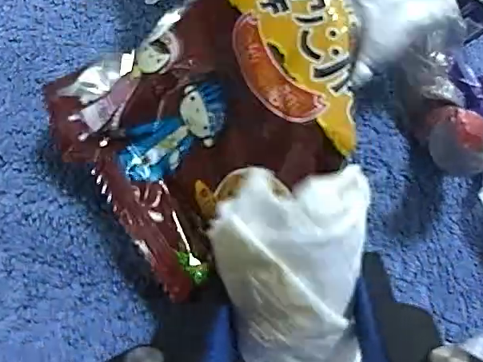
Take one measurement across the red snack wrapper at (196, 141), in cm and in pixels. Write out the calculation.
Physical size ≈ 7.2 cm
Opposite edges: (107, 197), (355, 45)
Apparent size = sqrt((355 - 107)^2 + (197 - 45)^2) = 291 px
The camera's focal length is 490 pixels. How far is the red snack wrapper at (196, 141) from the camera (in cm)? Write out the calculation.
Depth = focal length * physical size / apparent size = 490 * 7.2 / 291 = 12.1 cm
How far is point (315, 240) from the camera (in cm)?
9.8
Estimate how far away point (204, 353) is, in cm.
8.1
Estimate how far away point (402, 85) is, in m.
0.201
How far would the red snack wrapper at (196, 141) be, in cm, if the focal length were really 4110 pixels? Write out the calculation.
Depth = focal length * physical size / apparent size = 4110 * 7.2 / 291 = 101.7 cm
